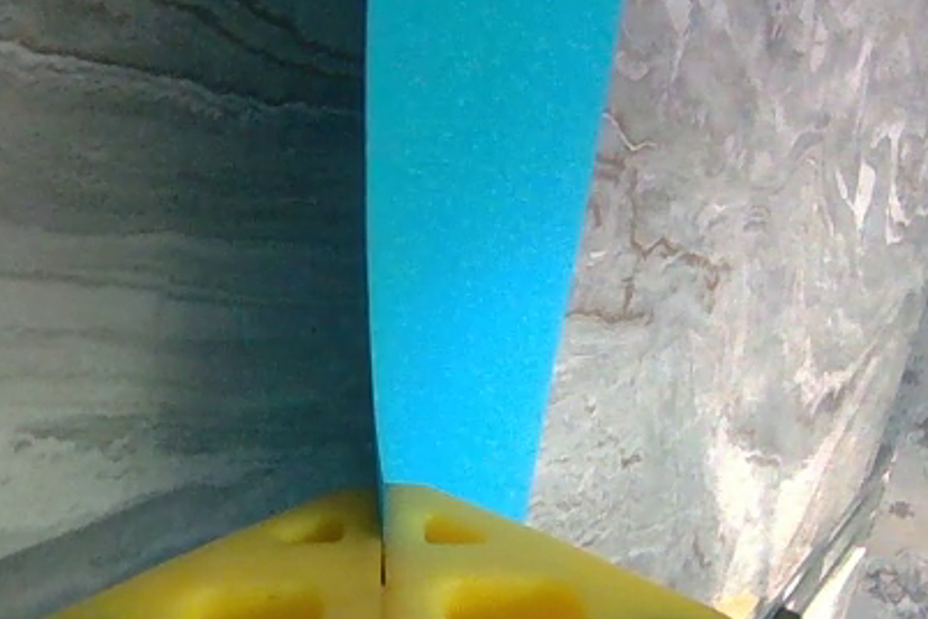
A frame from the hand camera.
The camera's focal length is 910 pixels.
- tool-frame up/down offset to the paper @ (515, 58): Up 36 millimetres
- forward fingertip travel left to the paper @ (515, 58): 50 millimetres
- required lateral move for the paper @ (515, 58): Right
